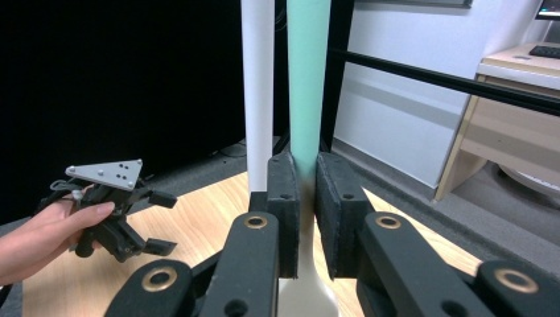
> Does the spot at pixel (x=390, y=54) or the green handle at (x=307, y=79) sit farther from the camera?
In this photo, of the spot at pixel (x=390, y=54) and the green handle at (x=307, y=79), the more distant one is the spot at pixel (x=390, y=54).
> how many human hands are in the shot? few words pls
Just one hand
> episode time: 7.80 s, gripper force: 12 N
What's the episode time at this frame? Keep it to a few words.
7.80 s
> At what distance from the camera does the spot at pixel (x=168, y=172) appear?
The camera sees the spot at pixel (x=168, y=172) at a depth of 1.65 meters.
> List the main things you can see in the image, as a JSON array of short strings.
["black gripper jaws", "long-handled item", "upright pole", "wooden tabletop", "human hand", "black device with a metal plate", "black horizontal bar", "desk", "keyboard", "wall"]
> Work out how much farther the spot at pixel (x=544, y=263) lies from the camera than the white pole at (x=256, y=93) does.
From the viewpoint, the spot at pixel (x=544, y=263) is farther than the white pole at (x=256, y=93) by approximately 1.07 meters.
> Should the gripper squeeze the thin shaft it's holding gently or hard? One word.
Gently
